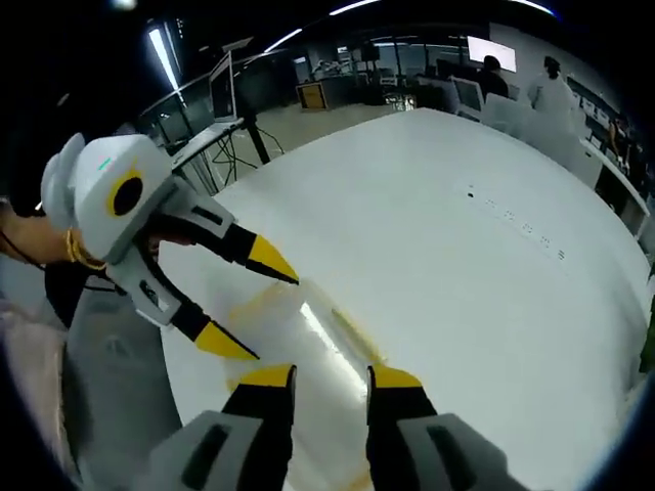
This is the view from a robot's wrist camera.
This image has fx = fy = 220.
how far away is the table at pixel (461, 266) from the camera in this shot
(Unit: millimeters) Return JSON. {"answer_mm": 244}
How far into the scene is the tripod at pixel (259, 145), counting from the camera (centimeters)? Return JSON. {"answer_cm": 73.6}
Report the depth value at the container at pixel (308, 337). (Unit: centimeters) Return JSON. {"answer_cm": 23.2}
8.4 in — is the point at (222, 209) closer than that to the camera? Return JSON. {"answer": true}
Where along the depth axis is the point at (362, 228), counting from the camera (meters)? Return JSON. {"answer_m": 0.319}
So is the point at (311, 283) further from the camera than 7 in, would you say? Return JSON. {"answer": true}
